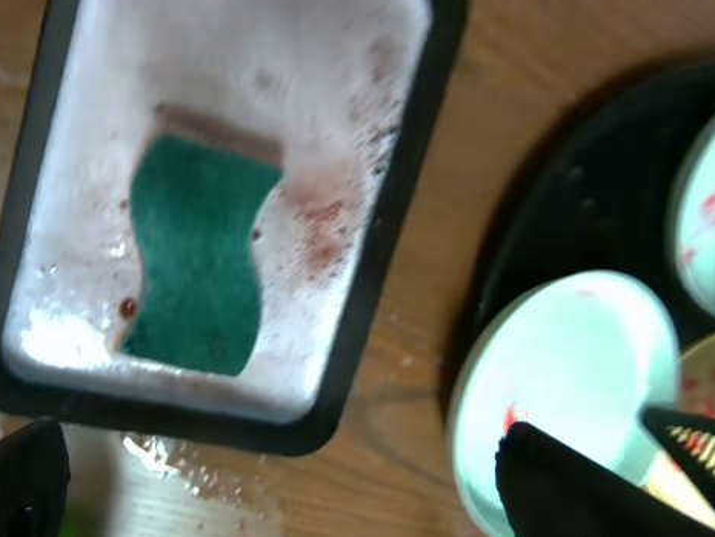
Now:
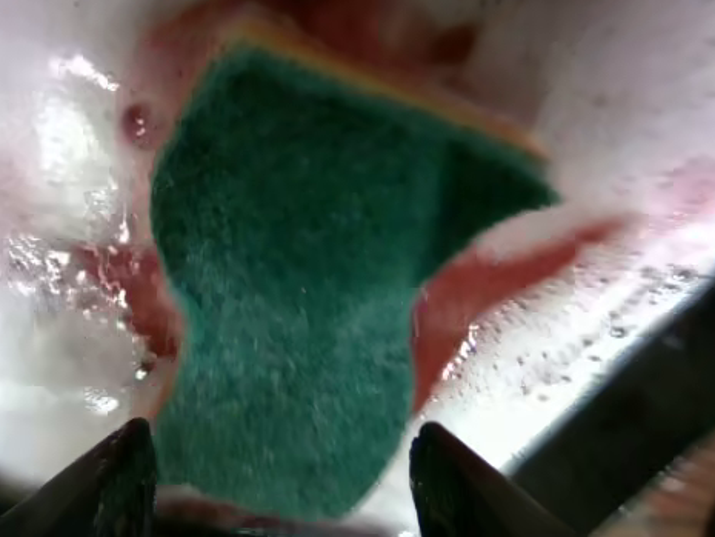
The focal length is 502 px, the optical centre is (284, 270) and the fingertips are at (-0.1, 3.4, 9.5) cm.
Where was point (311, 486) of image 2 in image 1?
[216, 350]
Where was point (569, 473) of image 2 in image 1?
[347, 335]
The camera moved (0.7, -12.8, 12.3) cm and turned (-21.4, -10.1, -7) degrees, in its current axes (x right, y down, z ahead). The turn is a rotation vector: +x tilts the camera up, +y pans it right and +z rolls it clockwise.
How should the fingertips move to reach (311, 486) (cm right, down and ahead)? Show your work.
In image 1: (216, 350)
Lens distortion: small
Corrected for the turn = (216, 350) rotated by (21.4, 10.1, 7) degrees = (308, 157)
Disparity in y = 157 − 486 = -329 px
Pixels from centre = 157 − 270 = -113 px
Depth = (focal length × move down − pixels from centre × move ahead) ÷ disparity = (502 × (-12.8) − (-113) × 12.3) ÷ (-329) = (-6425.6 − (-1389.9)) ÷ (-329) = -5035.7 ÷ (-329) = 15.3 cm
Right of the camera = (x − centre x) × depth ÷ focal length = (311 − 284) × 15.3 ÷ 502 = 0.8 cm
Down from the camera = (y − centre y) × depth ÷ focal length = (486 − 270) × 15.3 ÷ 502 = 6.6 cm
From the fingertips = (right, down, depth) − fingertips = (0.8, 6.6, 15.3) − (-0.1, 3.4, 9.5) = (0.9, 3.2, 5.8) cm
Between the fingers? no
